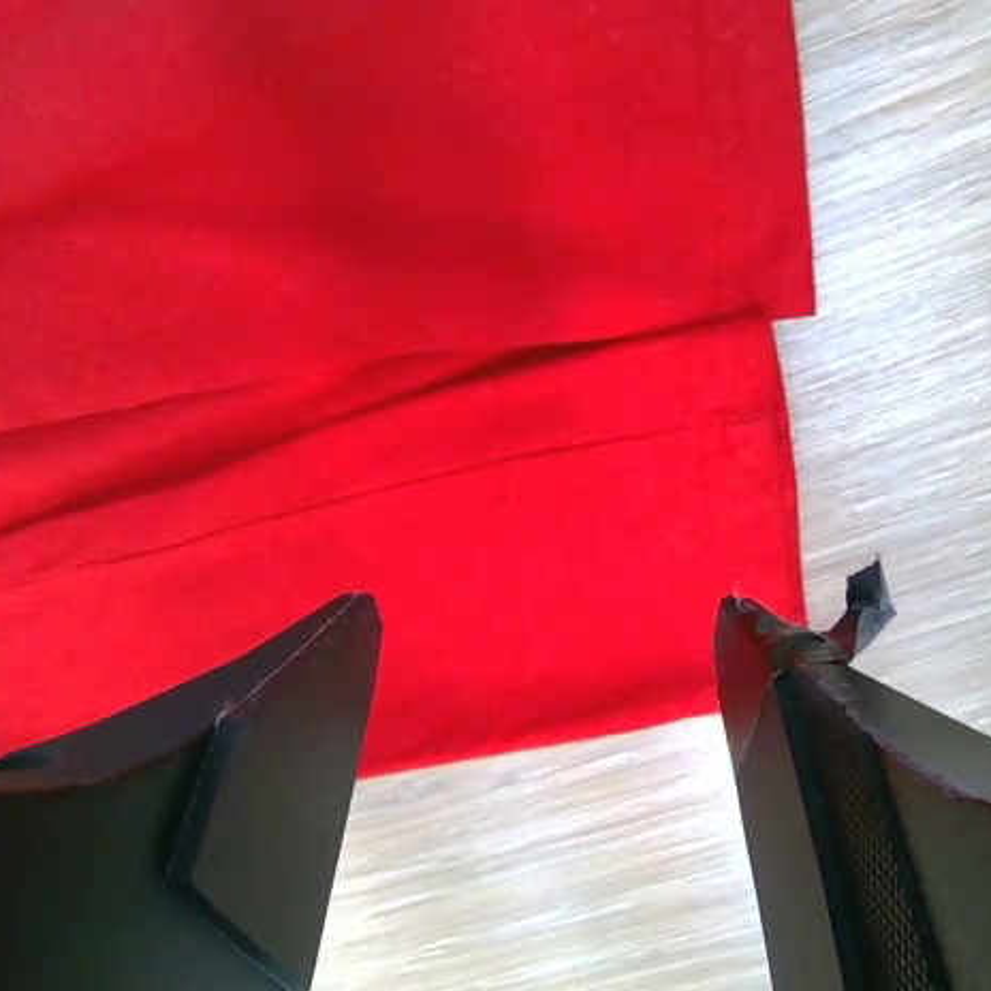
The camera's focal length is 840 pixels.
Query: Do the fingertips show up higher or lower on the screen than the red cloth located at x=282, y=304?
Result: lower
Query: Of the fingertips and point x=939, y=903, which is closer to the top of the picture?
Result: the fingertips
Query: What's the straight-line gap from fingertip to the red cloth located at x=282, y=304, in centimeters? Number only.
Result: 11.8
